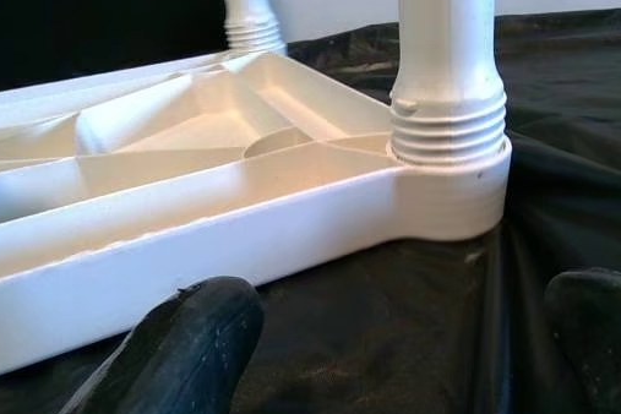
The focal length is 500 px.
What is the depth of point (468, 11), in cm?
16.4
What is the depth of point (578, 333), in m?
0.087
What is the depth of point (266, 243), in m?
0.173
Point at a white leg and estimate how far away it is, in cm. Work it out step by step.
Pixel: (250, 22)
Opposite edges: (227, 13), (269, 2)
Apparent size = √((269 - 227)² + (13 - 2)²) = 43 px
Actual size ≈ 4.9 cm
Depth = focal length · actual size / apparent size = 500 · 4.9 / 43 = 57.0 cm
